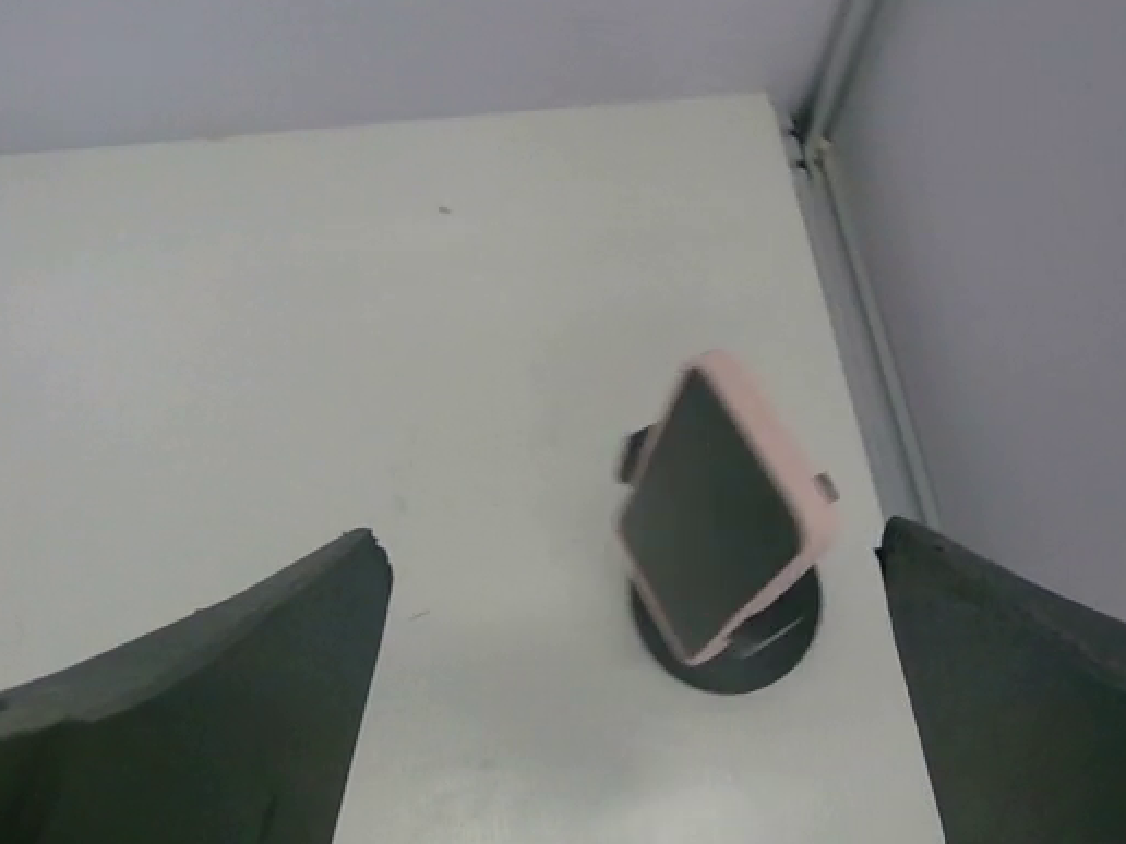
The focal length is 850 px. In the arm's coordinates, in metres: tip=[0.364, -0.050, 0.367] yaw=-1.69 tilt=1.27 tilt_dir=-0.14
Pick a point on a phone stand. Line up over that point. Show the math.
Phone stand: pixel (767, 644)
Where the gripper would land: (602, 709)
Offset right in the image ≈ 0.092 m
Offset up in the image ≈ 0.034 m
Image right, in the arm's axes = (cos(yaw), sin(yaw)) = (cos(-1.69), sin(-1.69)) = (-0.119, -0.993)
Image up, in the arm's axes = (-sin(yaw), cos(yaw)) = (0.993, -0.119)
Move = offset right · image right + offset up · image up = 0.092 · (-0.119, -0.993) + 0.034 · (0.993, -0.119) = (0.023, -0.095) m
Goal = tip + move = (0.364, -0.050) + (0.023, -0.095) = (0.387, -0.145) m
Distance to move = √(0.023² + (-0.095)²) = 0.098 m
Lined up already (within 0.02 m)? 0.098 ≥ 0.02, so no
